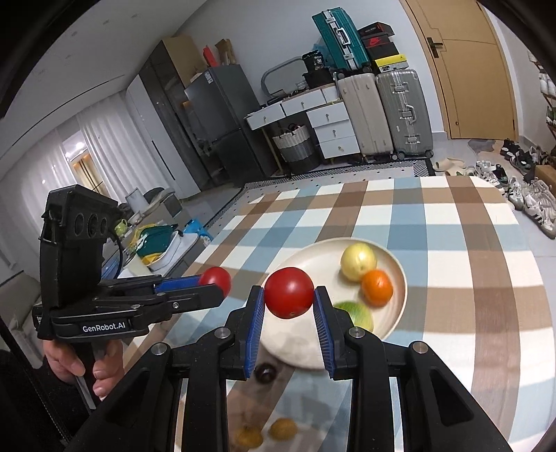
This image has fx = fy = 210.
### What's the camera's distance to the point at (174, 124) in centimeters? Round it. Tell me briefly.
That's 229 cm.

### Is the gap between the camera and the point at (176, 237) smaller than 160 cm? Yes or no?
yes

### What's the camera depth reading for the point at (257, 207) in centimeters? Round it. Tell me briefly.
Estimated at 61 cm.

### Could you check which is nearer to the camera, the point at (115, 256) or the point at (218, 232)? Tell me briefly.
The point at (115, 256) is closest.

